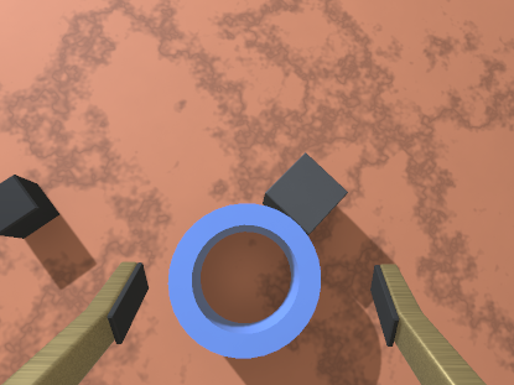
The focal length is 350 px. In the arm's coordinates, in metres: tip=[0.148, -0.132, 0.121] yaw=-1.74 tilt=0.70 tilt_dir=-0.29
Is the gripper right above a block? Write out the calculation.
Block: at (16, 207)
Where the gripper would land if lowered vertically: (252, 272)
Gap right in the picture ≈ -0.172 m
Gap up in the picture ≈ 0.046 m
Picture right, in the arm's axes = (cos(yaw), sin(yaw)) = (cos(-1.74), sin(-1.74)) = (-0.168, -0.986)
Picture up, in the arm's axes = (-sin(yaw), cos(yaw)) = (0.986, -0.168)
Move = gap right × picture right + gap up × picture up = -0.172 × (-0.168, -0.986) + 0.046 × (0.986, -0.168) = (0.074, 0.162) m
New position = tip + move = (0.148, -0.132) + (0.074, 0.162) = (0.222, 0.030) m
Length of the move = √(0.074² + 0.162²) = 0.178 m
Lined up (within 0.02 m)? 0.178 ≥ 0.02, so no
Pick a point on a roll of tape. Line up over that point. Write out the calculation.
Roll of tape: at (244, 333)
Where the gripper would land if lowered vertically: (252, 272)
Gap right in the picture ≈ -0.005 m
Gap up in the picture ≈ -0.041 m
Picture right, in the arm's axes = (cos(yaw), sin(yaw)) = (cos(-1.74), sin(-1.74)) = (-0.168, -0.986)
Picture up, in the arm's axes = (-sin(yaw), cos(yaw)) = (0.986, -0.168)
Move = gap right × picture right + gap up × picture up = -0.005 × (-0.168, -0.986) + (-0.041) × (0.986, -0.168) = (-0.040, 0.012) m
New position = tip + move = (0.148, -0.132) + (-0.040, 0.012) = (0.108, -0.120) m
Length of the move = √((-0.040)² + 0.012²) = 0.042 m
Lined up before moving (within 0.02 m)? 0.042 ≥ 0.02, so no
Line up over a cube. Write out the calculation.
Cube: at (305, 193)
Where the gripper would land if lowered vertically: (252, 272)
Gap right in the picture ≈ 0.039 m
Gap up in the picture ≈ 0.059 m
Picture right, in the arm's axes = (cos(yaw), sin(yaw)) = (cos(-1.74), sin(-1.74)) = (-0.168, -0.986)
Picture up, in the arm's axes = (-sin(yaw), cos(yaw)) = (0.986, -0.168)
Move = gap right × picture right + gap up × picture up = 0.039 × (-0.168, -0.986) + 0.059 × (0.986, -0.168) = (0.052, -0.048) m
New position = tip + move = (0.148, -0.132) + (0.052, -0.048) = (0.200, -0.180) m
Length of the move = √(0.052² + (-0.048)²) = 0.071 m
Lined up before moving (within 0.02 m)? 0.071 ≥ 0.02, so no
